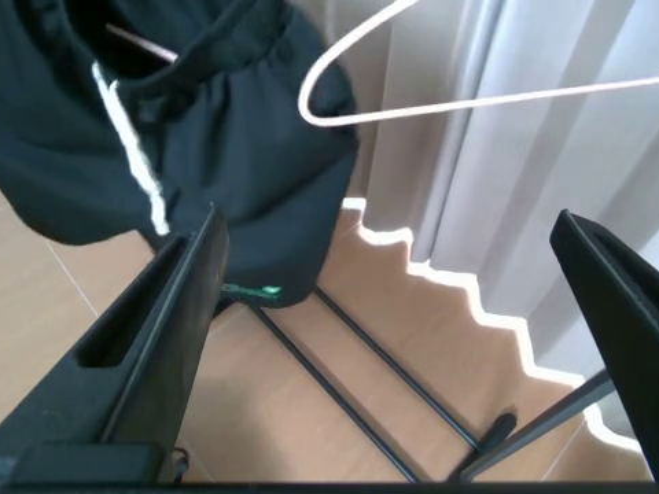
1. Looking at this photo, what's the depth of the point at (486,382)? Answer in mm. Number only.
1094
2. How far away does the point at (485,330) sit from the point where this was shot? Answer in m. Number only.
1.179
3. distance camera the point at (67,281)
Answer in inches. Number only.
48.4
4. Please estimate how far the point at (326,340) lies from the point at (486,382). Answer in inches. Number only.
16.8
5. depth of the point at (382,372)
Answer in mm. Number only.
1118
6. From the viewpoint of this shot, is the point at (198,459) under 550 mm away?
Nope
